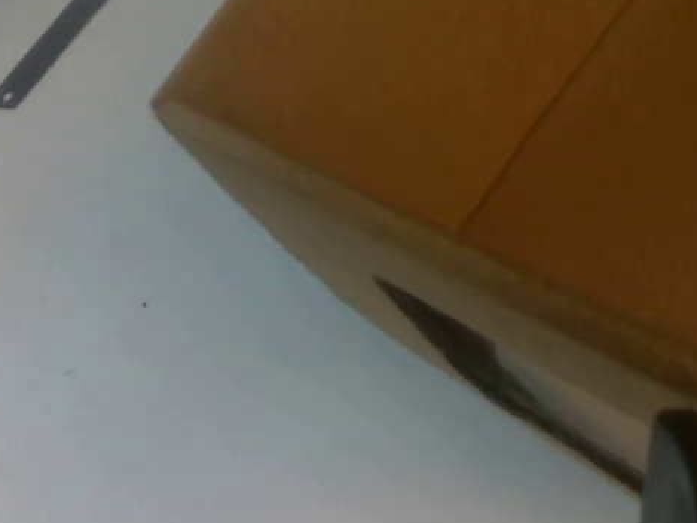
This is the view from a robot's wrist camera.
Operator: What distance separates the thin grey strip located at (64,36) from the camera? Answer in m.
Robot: 0.667 m
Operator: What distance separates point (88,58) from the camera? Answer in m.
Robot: 0.648 m
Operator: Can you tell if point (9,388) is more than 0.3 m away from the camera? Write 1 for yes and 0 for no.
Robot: 1
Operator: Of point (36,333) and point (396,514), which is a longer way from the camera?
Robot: point (36,333)
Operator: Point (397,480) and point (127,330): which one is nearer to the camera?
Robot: point (397,480)
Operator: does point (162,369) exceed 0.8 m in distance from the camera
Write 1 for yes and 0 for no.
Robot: 0
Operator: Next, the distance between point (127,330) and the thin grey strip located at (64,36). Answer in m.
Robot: 0.271 m
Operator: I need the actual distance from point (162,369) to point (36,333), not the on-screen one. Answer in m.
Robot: 0.091 m
